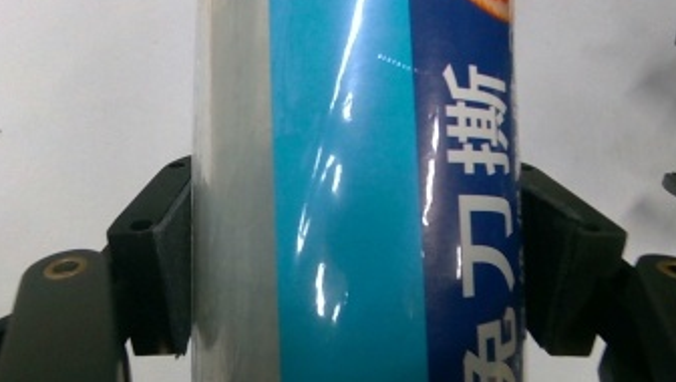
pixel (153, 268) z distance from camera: 7.4 cm
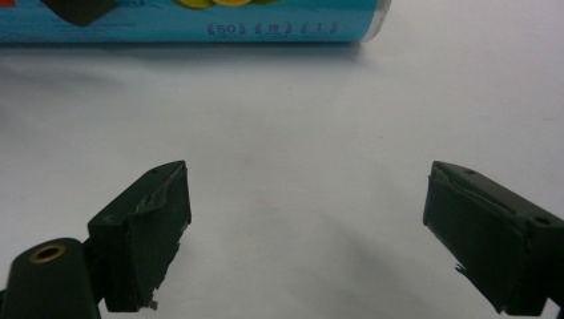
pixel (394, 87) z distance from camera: 18.1 cm
